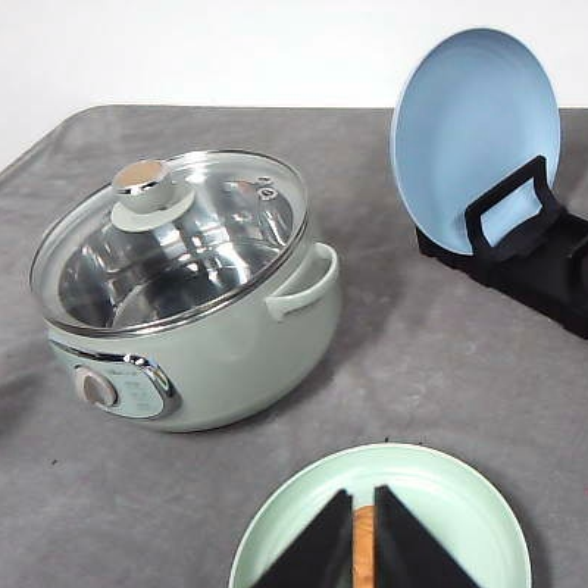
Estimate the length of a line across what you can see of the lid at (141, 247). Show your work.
Actual size ≈ 23.6 cm
Edge pixels: (33, 287), (305, 189)
Apparent size = √((305 - 33)² + (287 - 189)²) = 289 px
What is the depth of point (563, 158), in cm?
75.6
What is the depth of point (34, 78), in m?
1.140
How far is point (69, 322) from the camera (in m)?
0.511
